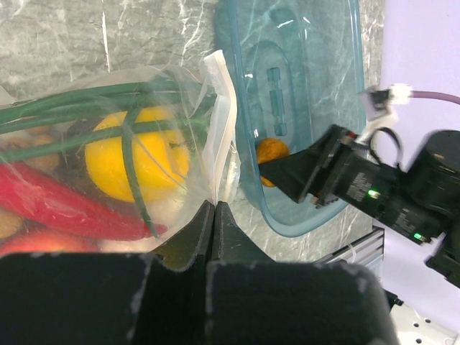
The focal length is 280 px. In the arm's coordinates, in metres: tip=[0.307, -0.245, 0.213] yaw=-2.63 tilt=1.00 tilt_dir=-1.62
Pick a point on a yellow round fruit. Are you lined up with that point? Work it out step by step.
Yellow round fruit: at (160, 152)
Where the gripper would land if lowered straight down: (108, 176)
Error right in the image ~ 0.030 m
Error up in the image ~ 0.027 m
Image right, in the arm's axes = (cos(yaw), sin(yaw)) = (cos(-2.63), sin(-2.63)) = (-0.872, -0.490)
Image up, in the arm's axes = (-sin(yaw), cos(yaw)) = (0.490, -0.872)
Move = error right * image right + error up * image up = 0.030 * (-0.872, -0.490) + 0.027 * (0.490, -0.872) = (-0.013, -0.038) m
Goal = tip + move = (0.307, -0.245) + (-0.013, -0.038) = (0.294, -0.283) m
Distance to move = sqrt((-0.013)**2 + (-0.038)**2) = 0.040 m
Lined up (within 0.02 m)? 0.040 >= 0.02, so no
